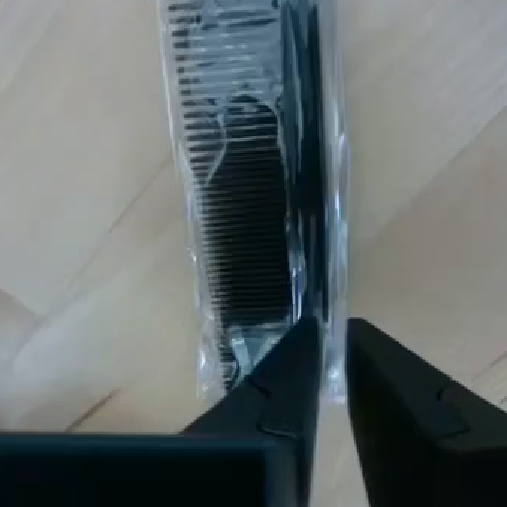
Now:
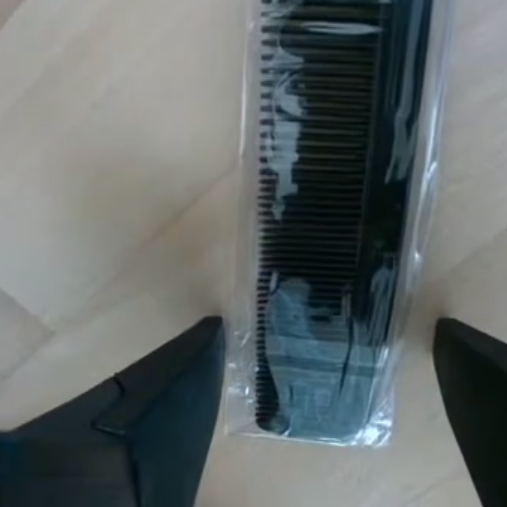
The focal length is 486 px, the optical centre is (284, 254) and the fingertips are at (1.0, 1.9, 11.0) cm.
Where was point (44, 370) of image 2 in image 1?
[40, 355]
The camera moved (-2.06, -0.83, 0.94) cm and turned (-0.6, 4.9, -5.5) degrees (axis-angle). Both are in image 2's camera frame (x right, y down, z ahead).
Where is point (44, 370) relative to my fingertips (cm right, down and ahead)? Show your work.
Match in image 1: (40, 355)
Lens distortion: small
Without the rotation = (40, 355) rotated by (0.6, -4.9, 5.5) degrees = (-23, 328)
Parallax in x = -23 - 44 = -67 px
Pixels from centre = -23 - 284 = -307 px
Depth = (focal length * move right - pixels from centre * move ahead) / parallax = (486 * (-2.06) - (-307) * 0.94) / (-67) = (-1001.16 - (-288.58)) / (-67) = -712.58 / (-67) = 10.6 cm
Right of the camera = (x - centre x) * depth / focal length = (44 - 284) * 10.6 / 486 = -5.2 cm
Down from the camera = (y - centre y) * depth / focal length = (370 - 254) * 10.6 / 486 = 2.5 cm
Offset = (right, down, depth) - fingertips = (-5.2, 2.5, 10.6) - (1.0, 1.9, 11.0) = (-6.2, 0.6, -0.4) cm
Between the fingers? no
